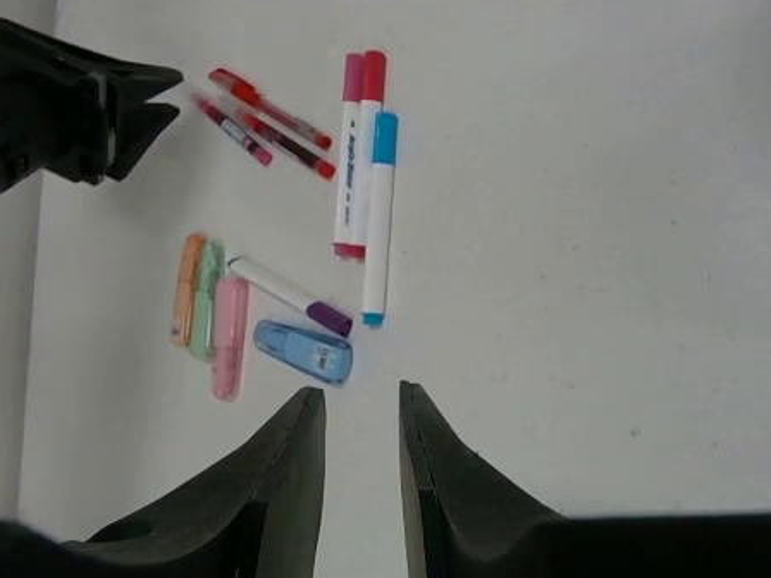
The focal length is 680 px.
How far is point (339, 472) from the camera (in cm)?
40.5
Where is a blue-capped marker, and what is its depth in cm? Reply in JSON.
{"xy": [376, 272], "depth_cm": 38.7}
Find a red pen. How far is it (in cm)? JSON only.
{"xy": [238, 86], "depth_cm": 48.7}
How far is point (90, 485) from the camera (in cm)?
61.2
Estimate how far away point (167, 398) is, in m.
0.53
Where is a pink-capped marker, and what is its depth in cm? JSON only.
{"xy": [353, 64], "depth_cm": 40.7}
